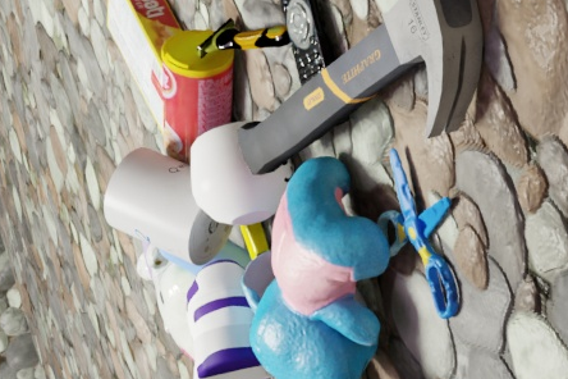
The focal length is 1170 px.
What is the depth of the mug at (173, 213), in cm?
112.0
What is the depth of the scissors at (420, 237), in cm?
83.3
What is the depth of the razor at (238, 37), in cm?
100.0
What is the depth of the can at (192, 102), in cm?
111.4
